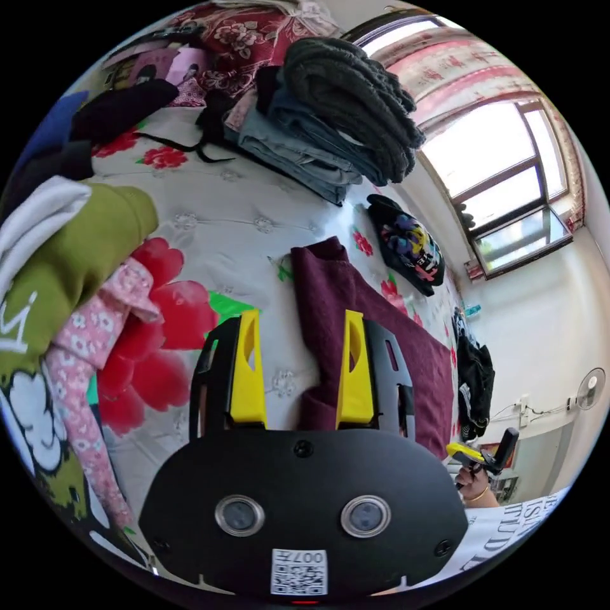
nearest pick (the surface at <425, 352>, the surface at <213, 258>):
surface at <213, 258>
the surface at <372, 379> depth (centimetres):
7.5
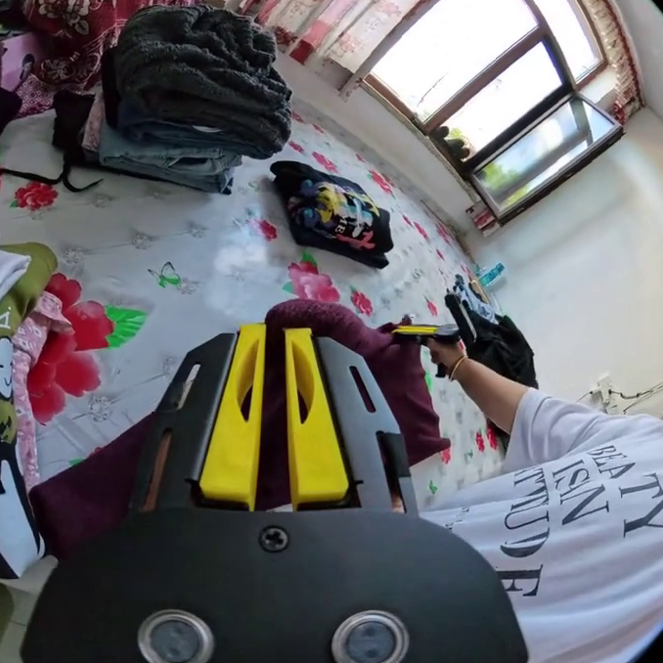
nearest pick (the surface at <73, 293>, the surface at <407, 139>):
surface at <73, 293>
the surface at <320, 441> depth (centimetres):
7.4
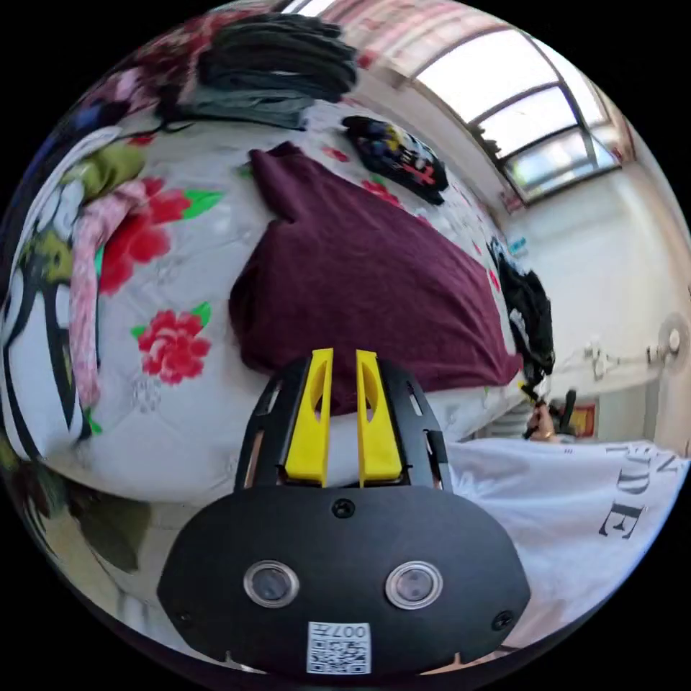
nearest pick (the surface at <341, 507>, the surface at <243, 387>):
surface at <341, 507>
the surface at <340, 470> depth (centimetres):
22.7
